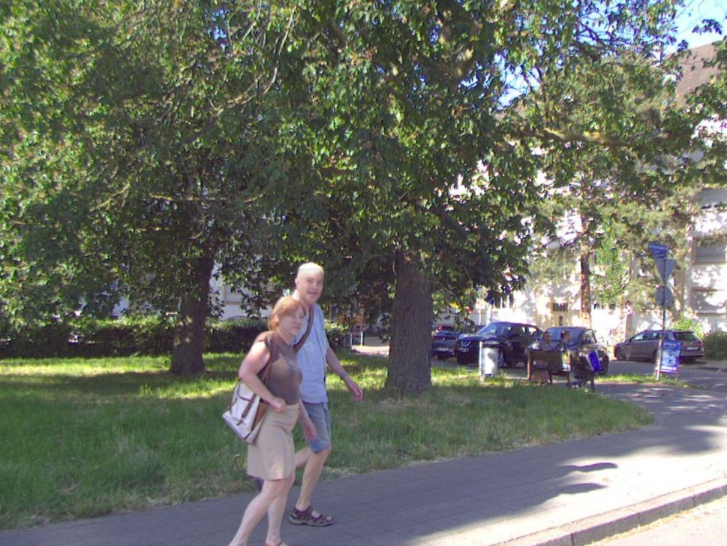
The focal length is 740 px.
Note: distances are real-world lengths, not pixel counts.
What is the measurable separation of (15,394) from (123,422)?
408 cm

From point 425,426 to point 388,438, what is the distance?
1.61 ft

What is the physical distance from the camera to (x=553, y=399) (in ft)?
39.8

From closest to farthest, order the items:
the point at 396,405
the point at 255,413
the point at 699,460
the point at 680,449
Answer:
the point at 255,413 < the point at 699,460 < the point at 680,449 < the point at 396,405

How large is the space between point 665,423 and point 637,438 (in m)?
1.78

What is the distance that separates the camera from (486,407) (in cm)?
1061

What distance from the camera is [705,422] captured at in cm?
1092

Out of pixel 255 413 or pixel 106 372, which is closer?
pixel 255 413

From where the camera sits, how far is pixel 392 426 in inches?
341

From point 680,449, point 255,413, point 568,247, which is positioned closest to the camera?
point 255,413

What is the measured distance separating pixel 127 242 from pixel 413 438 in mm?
13032

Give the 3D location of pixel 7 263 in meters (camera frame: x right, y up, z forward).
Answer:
(-5.42, 0.14, 11.17)

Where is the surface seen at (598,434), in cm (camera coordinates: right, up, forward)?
(292, -194, 929)

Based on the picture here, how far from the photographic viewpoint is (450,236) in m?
17.4

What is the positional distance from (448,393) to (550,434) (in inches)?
142

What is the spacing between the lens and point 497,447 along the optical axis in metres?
8.17

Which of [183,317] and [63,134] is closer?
[63,134]

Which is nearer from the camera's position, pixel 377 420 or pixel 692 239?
pixel 377 420

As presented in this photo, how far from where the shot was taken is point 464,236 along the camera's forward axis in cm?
1731

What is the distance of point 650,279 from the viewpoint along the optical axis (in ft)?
148

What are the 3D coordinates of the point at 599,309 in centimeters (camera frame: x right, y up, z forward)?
(1669, -252, 5331)

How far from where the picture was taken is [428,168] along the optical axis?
11459mm

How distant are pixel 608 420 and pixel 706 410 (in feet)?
11.1
